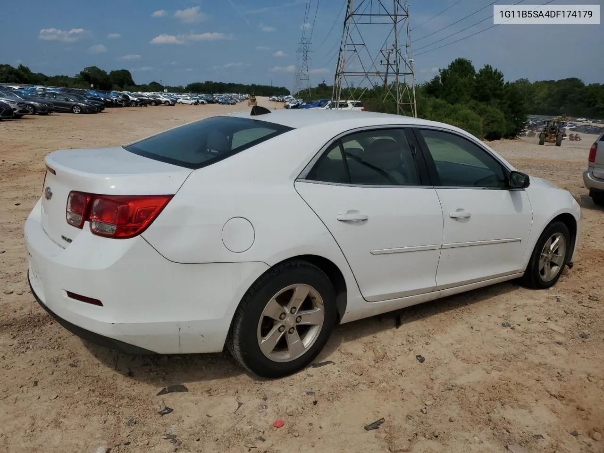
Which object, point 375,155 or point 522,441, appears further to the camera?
point 375,155

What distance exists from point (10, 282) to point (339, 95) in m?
29.5

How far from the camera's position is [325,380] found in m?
3.15

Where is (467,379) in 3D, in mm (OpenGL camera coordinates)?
(1090, -1003, -3238)

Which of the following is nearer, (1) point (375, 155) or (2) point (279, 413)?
(2) point (279, 413)

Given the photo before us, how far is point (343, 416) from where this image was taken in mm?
2811

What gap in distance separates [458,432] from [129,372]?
200 cm

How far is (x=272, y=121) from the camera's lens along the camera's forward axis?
3438 mm

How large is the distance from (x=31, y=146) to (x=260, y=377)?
14.7m

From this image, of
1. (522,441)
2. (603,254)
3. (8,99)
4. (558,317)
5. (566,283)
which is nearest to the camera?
(522,441)

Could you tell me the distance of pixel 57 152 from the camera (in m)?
3.30

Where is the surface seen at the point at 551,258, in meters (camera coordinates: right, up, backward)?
(2.43, -0.31, -4.81)

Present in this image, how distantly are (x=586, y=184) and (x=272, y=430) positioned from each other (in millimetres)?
8883

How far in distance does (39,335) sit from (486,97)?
140 feet

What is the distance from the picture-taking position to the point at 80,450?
2.43m

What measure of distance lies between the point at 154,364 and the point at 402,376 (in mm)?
1629

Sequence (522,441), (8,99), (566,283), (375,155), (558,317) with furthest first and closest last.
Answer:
(8,99), (566,283), (558,317), (375,155), (522,441)

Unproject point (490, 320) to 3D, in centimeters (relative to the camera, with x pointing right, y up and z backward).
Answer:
(159, -79, -414)

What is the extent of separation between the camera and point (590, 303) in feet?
15.0

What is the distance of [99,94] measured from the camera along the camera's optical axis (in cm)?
5638

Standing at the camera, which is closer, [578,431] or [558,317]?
[578,431]

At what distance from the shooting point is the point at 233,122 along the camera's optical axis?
357cm

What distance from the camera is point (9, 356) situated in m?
3.21
